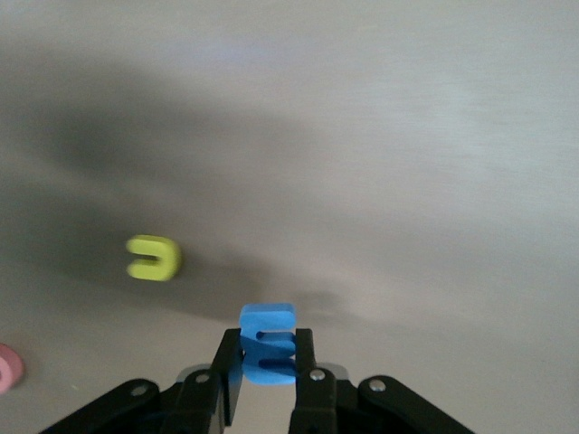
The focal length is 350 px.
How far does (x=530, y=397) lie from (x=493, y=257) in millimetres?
95

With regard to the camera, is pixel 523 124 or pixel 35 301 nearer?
pixel 523 124

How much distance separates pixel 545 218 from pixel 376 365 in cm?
12.1

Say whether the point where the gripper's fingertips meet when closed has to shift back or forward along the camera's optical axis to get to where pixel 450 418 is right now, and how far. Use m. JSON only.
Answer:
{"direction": "back", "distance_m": 0.070}

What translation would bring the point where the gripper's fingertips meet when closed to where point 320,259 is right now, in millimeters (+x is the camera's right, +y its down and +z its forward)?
(27, -38, 26)

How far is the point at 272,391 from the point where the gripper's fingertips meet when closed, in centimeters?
6.7

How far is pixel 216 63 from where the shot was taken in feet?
0.545

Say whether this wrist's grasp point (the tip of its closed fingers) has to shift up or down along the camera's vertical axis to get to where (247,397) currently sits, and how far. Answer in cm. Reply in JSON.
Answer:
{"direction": "down", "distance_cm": 5.0}

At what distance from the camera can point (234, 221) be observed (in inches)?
7.32

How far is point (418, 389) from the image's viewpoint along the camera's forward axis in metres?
0.208

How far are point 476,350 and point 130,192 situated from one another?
0.212 metres

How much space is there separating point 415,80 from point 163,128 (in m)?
0.125

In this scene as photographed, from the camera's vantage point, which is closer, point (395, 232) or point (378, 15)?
point (378, 15)

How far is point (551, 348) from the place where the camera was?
19.8 cm

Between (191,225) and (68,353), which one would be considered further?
(68,353)

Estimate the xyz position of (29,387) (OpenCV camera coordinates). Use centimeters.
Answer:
(-16.5, 10.7, 21.9)

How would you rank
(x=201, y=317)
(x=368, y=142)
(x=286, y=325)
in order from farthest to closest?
(x=201, y=317) → (x=368, y=142) → (x=286, y=325)

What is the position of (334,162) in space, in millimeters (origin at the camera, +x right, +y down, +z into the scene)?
(21, -28, 176)

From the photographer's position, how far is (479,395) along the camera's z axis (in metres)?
0.208

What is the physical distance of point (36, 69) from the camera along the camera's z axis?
170 millimetres

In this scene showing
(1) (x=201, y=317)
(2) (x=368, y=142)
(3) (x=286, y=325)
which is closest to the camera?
(3) (x=286, y=325)

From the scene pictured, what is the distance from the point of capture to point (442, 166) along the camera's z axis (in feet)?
0.572

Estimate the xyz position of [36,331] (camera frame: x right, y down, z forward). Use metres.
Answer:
(-0.153, 0.068, 0.208)

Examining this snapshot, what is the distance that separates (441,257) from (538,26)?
116mm

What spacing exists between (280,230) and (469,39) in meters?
0.128

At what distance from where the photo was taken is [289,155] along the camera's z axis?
176mm

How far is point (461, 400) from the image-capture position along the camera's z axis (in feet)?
0.686
